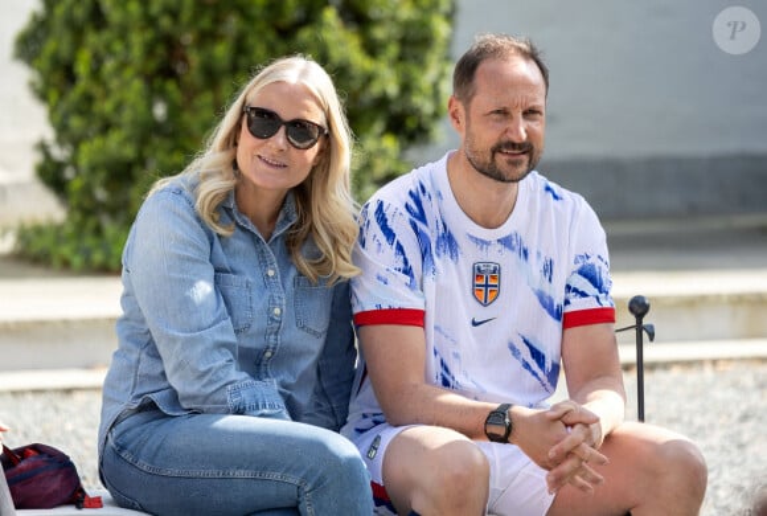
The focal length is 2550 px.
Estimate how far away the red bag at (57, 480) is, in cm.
611.1
